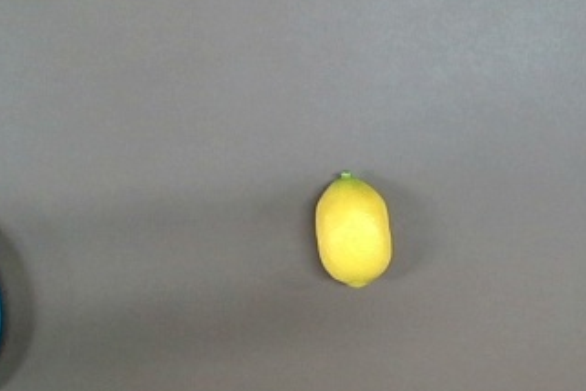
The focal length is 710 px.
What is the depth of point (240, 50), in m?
0.585
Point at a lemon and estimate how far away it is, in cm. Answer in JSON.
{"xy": [355, 240], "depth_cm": 54.1}
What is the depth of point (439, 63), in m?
0.590
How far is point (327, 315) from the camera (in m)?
0.614
